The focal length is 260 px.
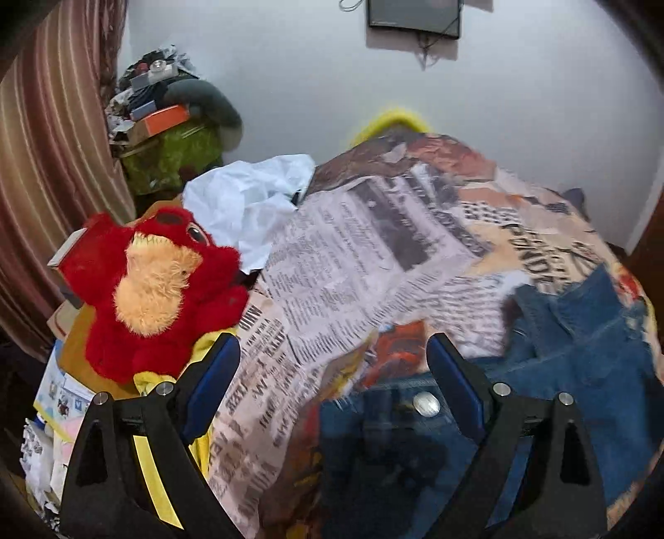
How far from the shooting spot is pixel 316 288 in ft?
1.010

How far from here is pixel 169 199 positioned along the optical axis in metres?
1.110

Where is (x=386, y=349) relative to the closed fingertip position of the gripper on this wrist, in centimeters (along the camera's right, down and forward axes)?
(5.1, 4.5, 10.4)

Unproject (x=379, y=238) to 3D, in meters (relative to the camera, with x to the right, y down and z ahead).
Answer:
(0.064, -0.041, 0.354)

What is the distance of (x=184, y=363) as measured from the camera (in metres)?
0.272

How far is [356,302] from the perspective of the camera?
0.990ft

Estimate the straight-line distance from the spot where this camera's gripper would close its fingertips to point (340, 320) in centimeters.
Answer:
15.6

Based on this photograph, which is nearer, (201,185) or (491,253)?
(491,253)

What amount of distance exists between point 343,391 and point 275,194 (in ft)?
1.329

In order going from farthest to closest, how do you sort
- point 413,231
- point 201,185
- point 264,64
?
point 264,64 → point 201,185 → point 413,231

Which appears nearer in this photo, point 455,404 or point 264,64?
point 455,404

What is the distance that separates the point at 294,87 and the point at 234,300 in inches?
46.07

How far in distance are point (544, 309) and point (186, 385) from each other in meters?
0.287

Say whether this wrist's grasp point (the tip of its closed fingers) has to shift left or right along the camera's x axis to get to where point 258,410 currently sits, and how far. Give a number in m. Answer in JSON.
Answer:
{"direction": "left", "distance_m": 0.070}

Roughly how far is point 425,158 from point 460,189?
10.5 centimetres

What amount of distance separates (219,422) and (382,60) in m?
1.319

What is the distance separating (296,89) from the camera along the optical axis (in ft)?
3.414

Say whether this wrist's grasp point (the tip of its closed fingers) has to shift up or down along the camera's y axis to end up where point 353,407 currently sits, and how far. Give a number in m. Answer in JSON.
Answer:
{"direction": "down", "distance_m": 0.081}

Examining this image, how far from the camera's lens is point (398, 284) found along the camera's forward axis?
318mm

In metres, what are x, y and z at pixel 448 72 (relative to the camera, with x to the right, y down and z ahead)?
(0.525, -0.890, 0.825)

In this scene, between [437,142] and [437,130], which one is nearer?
[437,142]

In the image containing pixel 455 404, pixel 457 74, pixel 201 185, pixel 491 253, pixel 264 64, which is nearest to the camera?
pixel 455 404

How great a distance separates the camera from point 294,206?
0.394 meters

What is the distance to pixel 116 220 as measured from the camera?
3.236 feet

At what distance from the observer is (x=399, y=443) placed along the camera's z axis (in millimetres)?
153

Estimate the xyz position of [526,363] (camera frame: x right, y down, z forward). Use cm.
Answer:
(17.8, 9.0, 17.3)

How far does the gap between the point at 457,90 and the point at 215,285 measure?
4.121 ft
